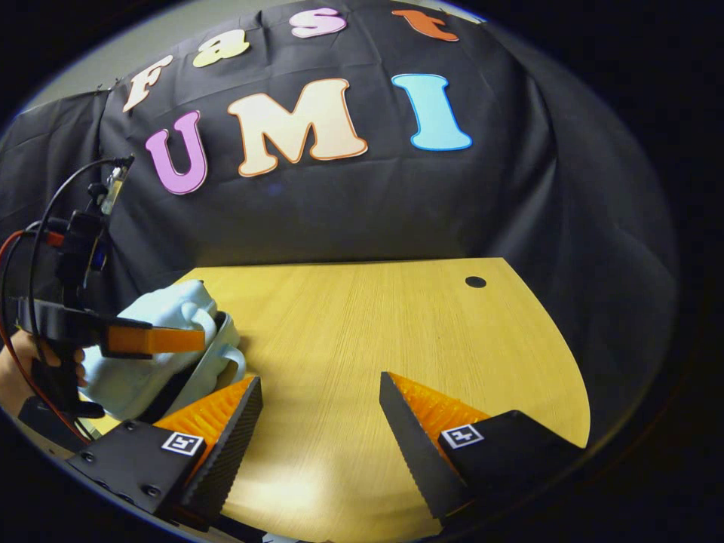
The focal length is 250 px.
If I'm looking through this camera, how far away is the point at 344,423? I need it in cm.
27.4 cm
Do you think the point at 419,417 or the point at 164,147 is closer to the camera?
the point at 419,417
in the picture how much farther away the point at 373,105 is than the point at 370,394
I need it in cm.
20.6 cm
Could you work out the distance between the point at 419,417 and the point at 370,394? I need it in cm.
26.6 cm
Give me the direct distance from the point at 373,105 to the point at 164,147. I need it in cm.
71.9 cm
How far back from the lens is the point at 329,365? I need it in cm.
38.2 cm
